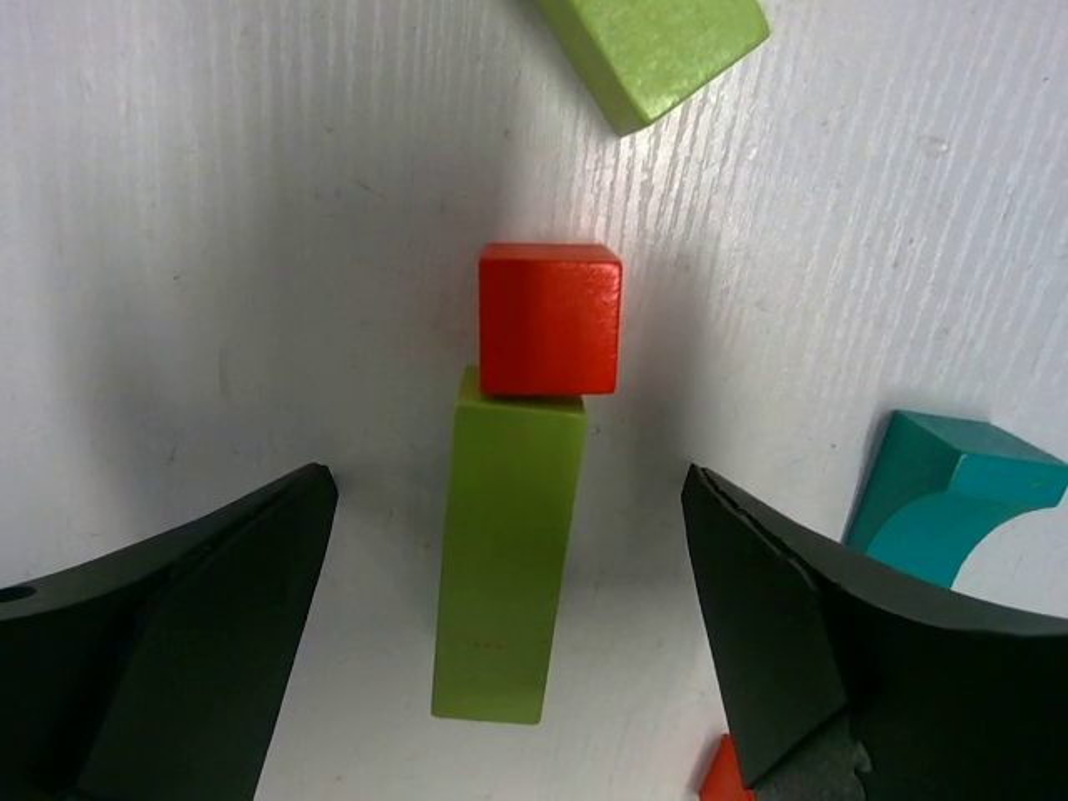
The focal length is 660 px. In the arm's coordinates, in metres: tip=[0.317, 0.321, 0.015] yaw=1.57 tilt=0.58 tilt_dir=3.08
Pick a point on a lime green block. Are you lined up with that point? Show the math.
Lime green block: at (518, 449)
Where the gripper would land: (506, 483)
Error right in the picture ≈ 0.002 m
Error up in the picture ≈ 0.018 m
Picture right, in the arm's axes = (cos(yaw), sin(yaw)) = (cos(1.57), sin(1.57)) = (0.001, 1.000)
Picture up, in the arm's axes = (-sin(yaw), cos(yaw)) = (-1.000, 0.001)
Move = error right × picture right + error up × picture up = 0.002 × (0.001, 1.000) + 0.018 × (-1.000, 0.001) = (-0.018, 0.002) m
Target = tip + move = (0.317, 0.321) + (-0.018, 0.002) = (0.299, 0.323) m
Length of the move = √((-0.018)² + 0.002²) = 0.018 m
Lined up (within 0.02 m)? 0.018 < 0.02, so yes
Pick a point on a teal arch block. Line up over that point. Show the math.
Teal arch block: at (952, 479)
Where the gripper would land: (506, 483)
Error right in the picture ≈ 0.088 m
Error up in the picture ≈ 0.011 m
Picture right, in the arm's axes = (cos(yaw), sin(yaw)) = (cos(1.57), sin(1.57)) = (0.001, 1.000)
Picture up, in the arm's axes = (-sin(yaw), cos(yaw)) = (-1.000, 0.001)
Move = error right × picture right + error up × picture up = 0.088 × (0.001, 1.000) + 0.011 × (-1.000, 0.001) = (-0.011, 0.088) m
Target = tip + move = (0.317, 0.321) + (-0.011, 0.088) = (0.306, 0.409) m
Length of the move = √((-0.011)² + 0.088²) = 0.089 m
Lined up already (within 0.02 m)? 0.089 ≥ 0.02, so no
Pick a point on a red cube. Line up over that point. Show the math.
Red cube: at (546, 296)
Where the gripper would land: (506, 483)
Error right in the picture ≈ 0.007 m
Error up in the picture ≈ 0.046 m
Picture right, in the arm's axes = (cos(yaw), sin(yaw)) = (cos(1.57), sin(1.57)) = (0.001, 1.000)
Picture up, in the arm's axes = (-sin(yaw), cos(yaw)) = (-1.000, 0.001)
Move = error right × picture right + error up × picture up = 0.007 × (0.001, 1.000) + 0.046 × (-1.000, 0.001) = (-0.046, 0.007) m
Target = tip + move = (0.317, 0.321) + (-0.046, 0.007) = (0.271, 0.328) m
Length of the move = √((-0.046)² + 0.007²) = 0.047 m
Lined up already (within 0.02 m)? 0.047 ≥ 0.02, so no
